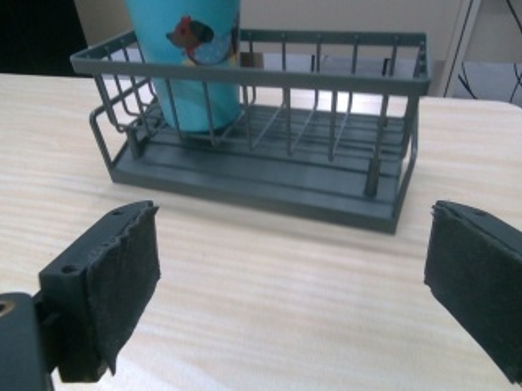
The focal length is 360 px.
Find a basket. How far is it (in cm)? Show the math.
Pixel: (310, 158)
Opposite edges: (247, 204), (251, 30)
Span in the image = √((251 - 247)² + (204 - 30)²) = 174 px
Actual span ≈ 13.8 cm
Depth = focal length × actual span / span in the image = 360 × 13.8 / 174 = 28.6 cm
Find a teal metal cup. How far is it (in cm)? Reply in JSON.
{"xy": [186, 28], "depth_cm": 21.4}
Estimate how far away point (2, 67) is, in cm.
110.0
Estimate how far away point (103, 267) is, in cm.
5.7
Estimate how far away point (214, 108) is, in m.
0.254
